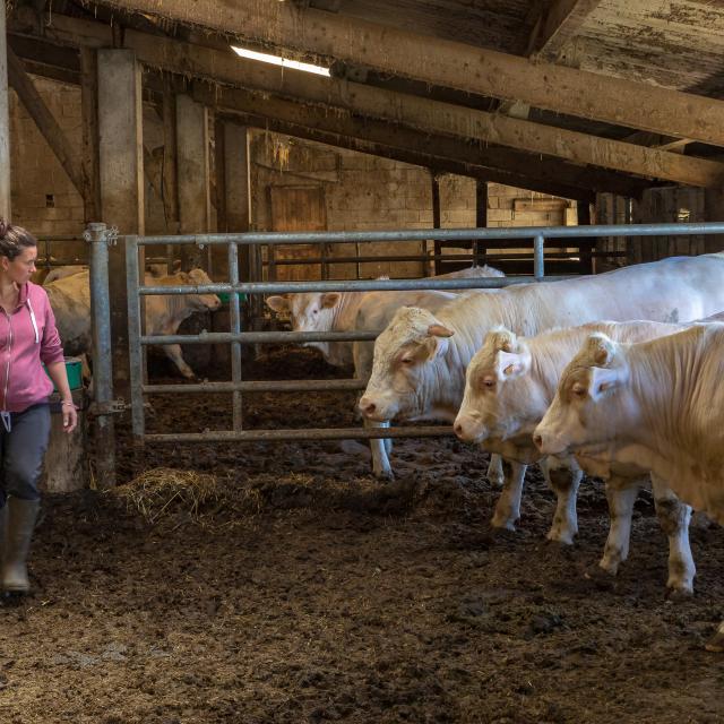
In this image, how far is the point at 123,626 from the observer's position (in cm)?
434

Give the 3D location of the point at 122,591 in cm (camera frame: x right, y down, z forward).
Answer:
(-108, 103, 479)

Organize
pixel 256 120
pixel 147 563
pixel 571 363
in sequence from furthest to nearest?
pixel 256 120 > pixel 147 563 > pixel 571 363

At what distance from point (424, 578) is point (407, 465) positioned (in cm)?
263

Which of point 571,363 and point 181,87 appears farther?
point 181,87

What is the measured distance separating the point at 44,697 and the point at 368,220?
20747 millimetres

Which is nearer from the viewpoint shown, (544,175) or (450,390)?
(450,390)

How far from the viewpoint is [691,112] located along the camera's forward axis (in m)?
6.61

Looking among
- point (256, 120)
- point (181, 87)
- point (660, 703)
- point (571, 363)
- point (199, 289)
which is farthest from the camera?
point (256, 120)

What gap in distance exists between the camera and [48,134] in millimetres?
10953

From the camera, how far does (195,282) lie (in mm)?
11992

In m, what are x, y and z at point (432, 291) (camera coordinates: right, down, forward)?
(0.49, -0.49, 7.33)

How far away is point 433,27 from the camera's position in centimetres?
800

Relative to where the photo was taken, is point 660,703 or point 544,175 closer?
point 660,703

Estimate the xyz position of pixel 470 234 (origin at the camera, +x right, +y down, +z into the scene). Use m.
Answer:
(0.65, -0.77, 6.41)

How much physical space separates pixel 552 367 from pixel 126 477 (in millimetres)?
3068

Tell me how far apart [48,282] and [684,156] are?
24.8 feet

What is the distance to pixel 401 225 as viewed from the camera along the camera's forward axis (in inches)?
952

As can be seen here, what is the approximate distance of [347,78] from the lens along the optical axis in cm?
1060

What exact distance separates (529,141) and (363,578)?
6.23 m

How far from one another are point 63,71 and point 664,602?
41.1 feet

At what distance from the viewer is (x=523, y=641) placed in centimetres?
394

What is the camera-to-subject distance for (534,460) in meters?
5.34
